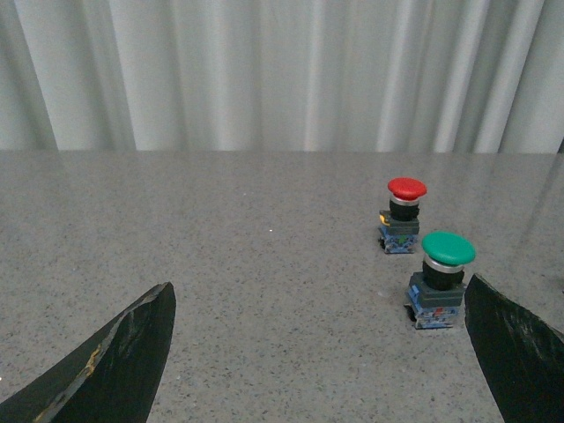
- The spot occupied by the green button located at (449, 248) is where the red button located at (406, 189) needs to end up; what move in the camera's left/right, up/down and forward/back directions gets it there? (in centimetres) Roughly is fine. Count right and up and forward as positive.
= (0, -5, -9)
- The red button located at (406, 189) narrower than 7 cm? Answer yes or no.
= Yes.
